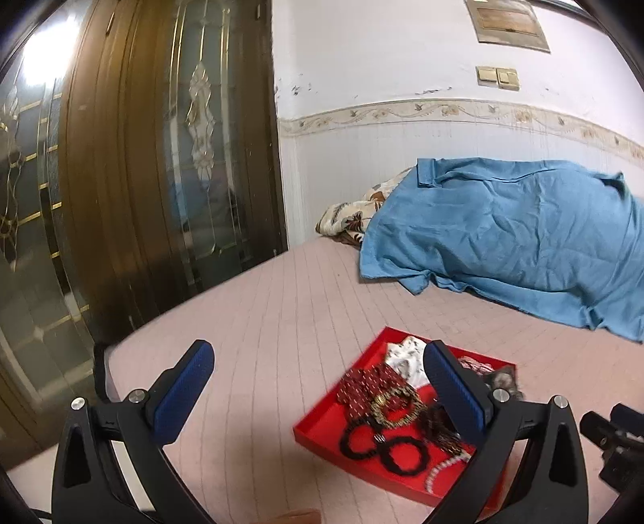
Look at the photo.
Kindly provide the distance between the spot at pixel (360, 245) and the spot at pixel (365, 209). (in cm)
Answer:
12.6 cm.
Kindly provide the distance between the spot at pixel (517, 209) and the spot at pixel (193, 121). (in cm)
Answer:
114.5 cm.
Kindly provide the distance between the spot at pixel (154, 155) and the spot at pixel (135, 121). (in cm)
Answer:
15.6 cm.
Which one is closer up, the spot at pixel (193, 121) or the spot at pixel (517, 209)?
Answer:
The spot at pixel (517, 209).
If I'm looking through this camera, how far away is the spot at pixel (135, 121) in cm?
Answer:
54.9 cm.
